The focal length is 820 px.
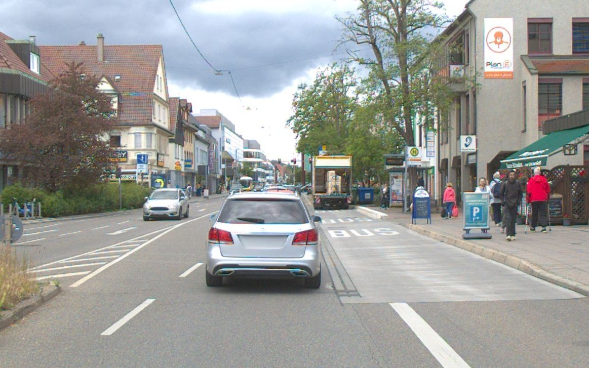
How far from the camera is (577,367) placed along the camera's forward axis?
7.10 m

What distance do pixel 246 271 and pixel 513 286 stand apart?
4226 millimetres

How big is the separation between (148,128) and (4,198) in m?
36.3

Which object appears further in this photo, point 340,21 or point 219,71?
point 219,71

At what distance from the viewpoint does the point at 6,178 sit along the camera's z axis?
1999 inches

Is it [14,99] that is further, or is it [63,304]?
[14,99]

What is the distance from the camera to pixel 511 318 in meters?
9.80

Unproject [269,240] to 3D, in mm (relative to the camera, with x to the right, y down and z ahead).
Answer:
(-363, 779, 11909)

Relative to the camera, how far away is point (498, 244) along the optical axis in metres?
19.0

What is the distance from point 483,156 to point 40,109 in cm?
2544

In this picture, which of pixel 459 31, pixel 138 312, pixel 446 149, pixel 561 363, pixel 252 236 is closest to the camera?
pixel 561 363

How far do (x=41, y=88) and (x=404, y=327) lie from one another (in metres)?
48.7

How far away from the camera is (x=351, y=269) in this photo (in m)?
16.0

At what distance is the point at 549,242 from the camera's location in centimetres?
1911

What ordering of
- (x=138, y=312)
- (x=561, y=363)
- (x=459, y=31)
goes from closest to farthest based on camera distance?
(x=561, y=363) → (x=138, y=312) → (x=459, y=31)

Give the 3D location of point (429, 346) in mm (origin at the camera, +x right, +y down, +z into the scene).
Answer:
(1336, 1536, 8097)

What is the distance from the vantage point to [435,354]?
305 inches

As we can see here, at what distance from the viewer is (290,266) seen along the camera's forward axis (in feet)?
38.6

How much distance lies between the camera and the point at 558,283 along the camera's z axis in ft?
42.1

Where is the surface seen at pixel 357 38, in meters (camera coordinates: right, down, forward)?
(3.39, -7.48, 44.11)

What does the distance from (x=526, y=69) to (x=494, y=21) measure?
3.03 meters

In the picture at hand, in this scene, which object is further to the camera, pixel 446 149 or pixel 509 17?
pixel 446 149

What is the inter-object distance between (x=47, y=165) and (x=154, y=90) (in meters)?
36.2
